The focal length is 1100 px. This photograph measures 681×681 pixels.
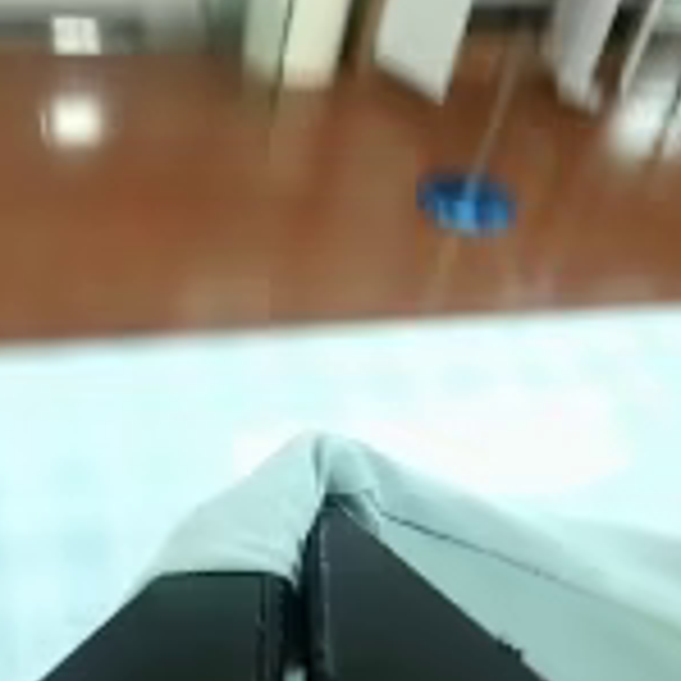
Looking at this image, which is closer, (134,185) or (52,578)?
(52,578)

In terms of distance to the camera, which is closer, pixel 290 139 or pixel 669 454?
pixel 669 454

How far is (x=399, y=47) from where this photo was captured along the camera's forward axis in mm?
2207

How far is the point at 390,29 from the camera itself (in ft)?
7.219

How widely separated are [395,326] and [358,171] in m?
0.920

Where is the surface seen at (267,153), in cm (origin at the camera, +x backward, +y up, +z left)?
(-198.4, 33.8, 13.2)

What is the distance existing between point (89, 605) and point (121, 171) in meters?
1.180

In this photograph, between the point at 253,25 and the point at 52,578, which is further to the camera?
the point at 253,25

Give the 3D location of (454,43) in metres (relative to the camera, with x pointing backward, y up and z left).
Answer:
(-2.134, 0.572, -0.219)

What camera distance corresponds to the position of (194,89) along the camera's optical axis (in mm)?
2121

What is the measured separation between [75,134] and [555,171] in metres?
0.890

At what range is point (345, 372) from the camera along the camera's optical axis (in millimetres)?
1046

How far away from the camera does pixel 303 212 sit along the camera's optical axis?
1855mm

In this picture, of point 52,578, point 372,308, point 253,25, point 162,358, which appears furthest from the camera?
point 253,25

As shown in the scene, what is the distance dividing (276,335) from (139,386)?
0.499 ft

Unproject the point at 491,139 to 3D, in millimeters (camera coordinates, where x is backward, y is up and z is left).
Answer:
(-2159, 392, -293)

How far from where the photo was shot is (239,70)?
2.210 meters

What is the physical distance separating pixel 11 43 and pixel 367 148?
725mm

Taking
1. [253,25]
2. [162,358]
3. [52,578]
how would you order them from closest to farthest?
[52,578] < [162,358] < [253,25]

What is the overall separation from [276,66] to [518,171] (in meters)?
0.521

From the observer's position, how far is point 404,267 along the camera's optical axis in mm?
1787

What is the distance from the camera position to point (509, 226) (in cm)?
193.2

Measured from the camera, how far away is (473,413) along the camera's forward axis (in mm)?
1035
